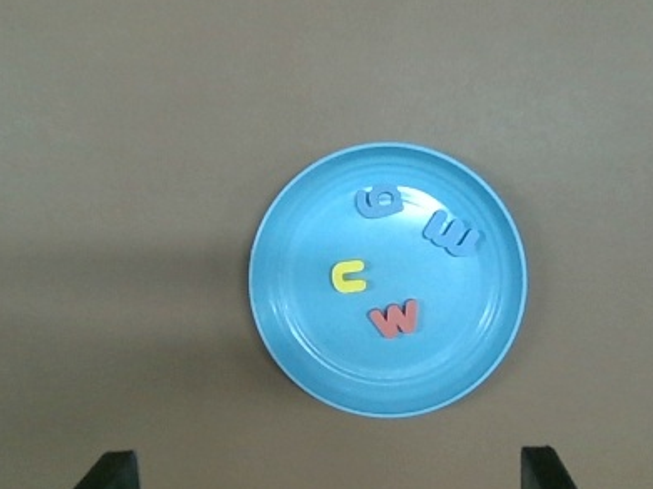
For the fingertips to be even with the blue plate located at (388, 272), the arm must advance 31.5 centimeters.
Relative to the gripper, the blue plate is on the right.
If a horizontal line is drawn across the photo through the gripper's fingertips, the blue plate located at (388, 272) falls above it.
